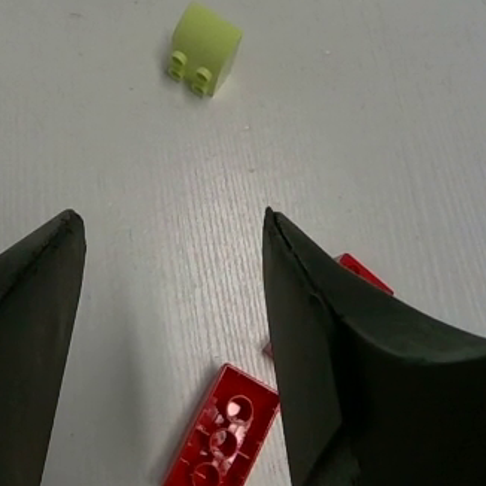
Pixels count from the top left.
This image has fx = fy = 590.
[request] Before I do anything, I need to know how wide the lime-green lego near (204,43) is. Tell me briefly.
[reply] The lime-green lego near (204,43): about 3.4 cm.
